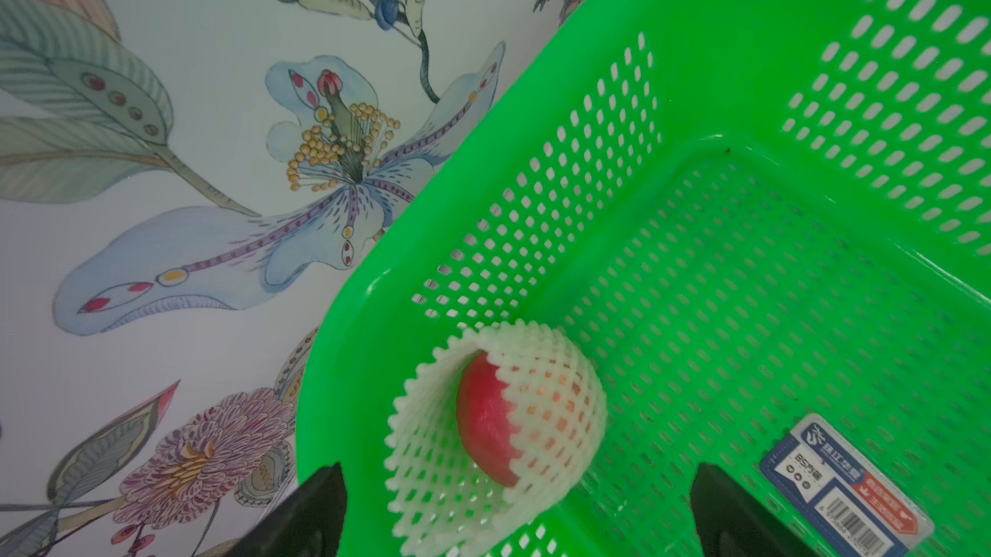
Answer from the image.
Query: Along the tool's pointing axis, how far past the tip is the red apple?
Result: Approx. 0.048 m.
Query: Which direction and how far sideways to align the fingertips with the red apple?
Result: Left: 0.018 m.
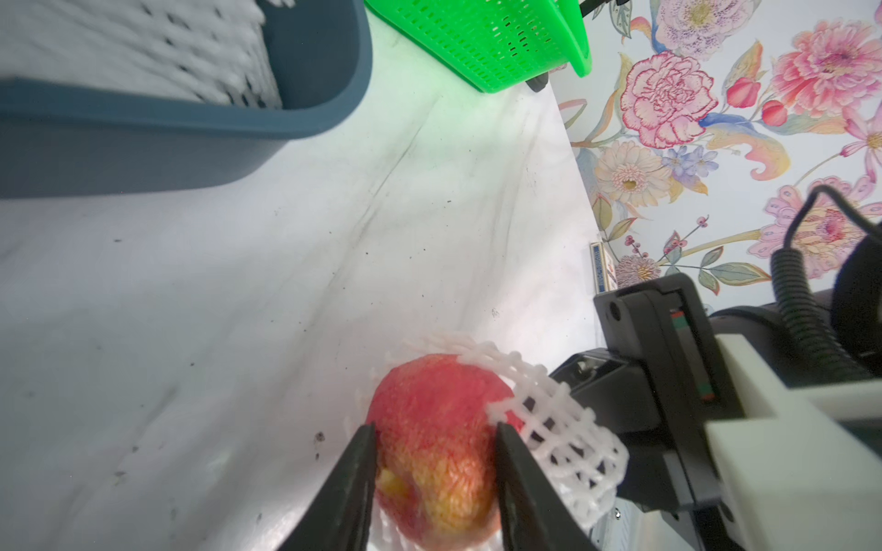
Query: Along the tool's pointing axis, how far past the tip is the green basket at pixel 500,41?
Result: Approx. 0.230 m.
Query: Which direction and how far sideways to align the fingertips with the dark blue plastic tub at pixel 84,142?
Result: Left: 0.070 m.
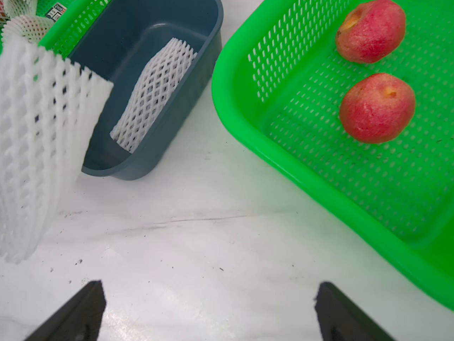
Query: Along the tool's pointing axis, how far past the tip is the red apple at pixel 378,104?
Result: Approx. 0.145 m.
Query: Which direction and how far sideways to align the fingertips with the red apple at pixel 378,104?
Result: Right: 0.145 m.
